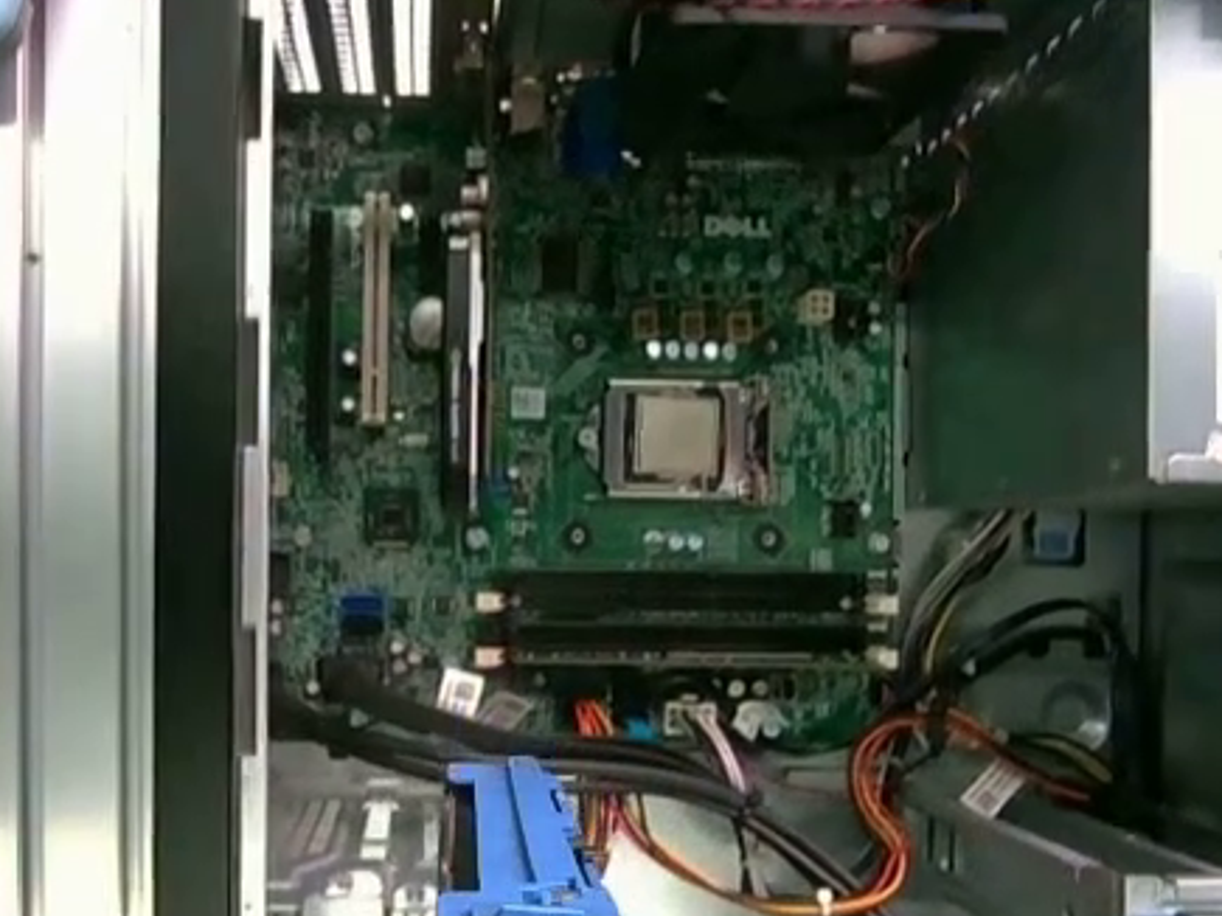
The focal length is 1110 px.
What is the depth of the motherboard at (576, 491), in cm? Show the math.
Real span ≈ 20.4 cm
Edge pixels: (562, 699), (598, 169)
Apparent span = √((598 - 562)² + (699 - 169)²) = 531 px
Depth = focal length · real span / apparent span = 1110 · 20.4 / 531 = 42.6 cm
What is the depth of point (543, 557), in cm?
42.5
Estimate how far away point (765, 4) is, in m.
0.283
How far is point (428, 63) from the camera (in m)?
0.386
